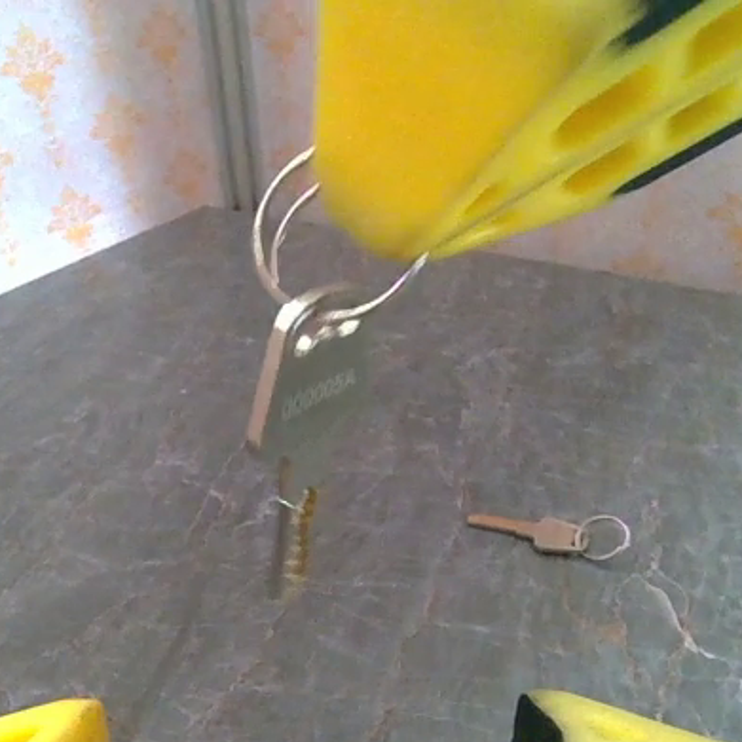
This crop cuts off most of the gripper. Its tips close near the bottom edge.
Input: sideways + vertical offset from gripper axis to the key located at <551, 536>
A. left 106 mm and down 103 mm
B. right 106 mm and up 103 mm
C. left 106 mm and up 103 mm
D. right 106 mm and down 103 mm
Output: D
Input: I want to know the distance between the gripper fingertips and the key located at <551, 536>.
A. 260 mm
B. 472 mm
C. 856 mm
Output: A
